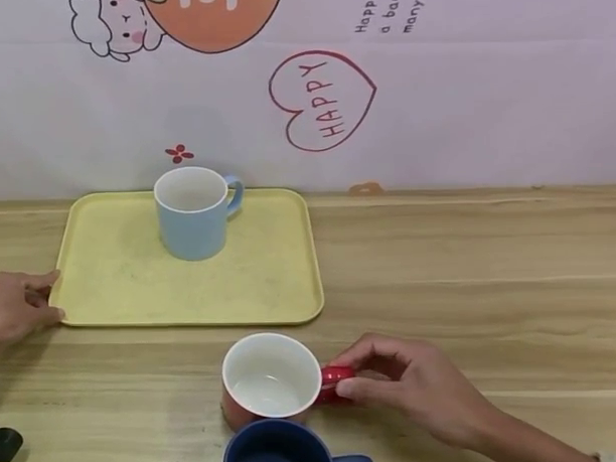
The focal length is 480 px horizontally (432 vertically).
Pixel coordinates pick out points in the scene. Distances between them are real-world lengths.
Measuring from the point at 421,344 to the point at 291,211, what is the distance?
10.64 inches

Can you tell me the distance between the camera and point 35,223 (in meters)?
0.565

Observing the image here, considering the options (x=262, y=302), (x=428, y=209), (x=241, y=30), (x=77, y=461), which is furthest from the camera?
(x=428, y=209)

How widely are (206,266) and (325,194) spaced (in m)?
0.206

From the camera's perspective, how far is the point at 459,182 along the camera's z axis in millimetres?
686

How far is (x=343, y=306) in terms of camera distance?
548mm

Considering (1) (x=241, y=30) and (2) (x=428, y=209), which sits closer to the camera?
(1) (x=241, y=30)

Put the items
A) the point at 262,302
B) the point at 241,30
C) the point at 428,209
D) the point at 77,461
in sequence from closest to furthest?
the point at 77,461, the point at 241,30, the point at 262,302, the point at 428,209

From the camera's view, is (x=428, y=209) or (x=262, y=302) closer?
(x=262, y=302)

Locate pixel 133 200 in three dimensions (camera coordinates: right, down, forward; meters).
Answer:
(-0.229, -0.048, 0.612)

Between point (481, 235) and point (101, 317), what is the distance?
0.464 metres

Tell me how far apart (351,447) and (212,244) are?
0.281 m

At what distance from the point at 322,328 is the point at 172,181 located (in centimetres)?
23.8

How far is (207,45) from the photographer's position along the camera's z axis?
1.539 ft

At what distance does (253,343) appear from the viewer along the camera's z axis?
0.393 metres

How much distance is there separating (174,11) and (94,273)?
316mm

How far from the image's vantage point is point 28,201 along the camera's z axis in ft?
1.966

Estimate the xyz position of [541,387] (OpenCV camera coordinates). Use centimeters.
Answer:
(22.0, 17.1, 52.2)

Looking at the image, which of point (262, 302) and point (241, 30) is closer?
point (241, 30)

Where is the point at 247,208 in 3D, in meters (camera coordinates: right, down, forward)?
(-0.077, -0.033, 0.623)

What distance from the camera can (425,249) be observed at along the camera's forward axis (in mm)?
622

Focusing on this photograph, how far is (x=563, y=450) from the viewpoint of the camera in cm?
36.6

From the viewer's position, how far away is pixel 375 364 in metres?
0.466
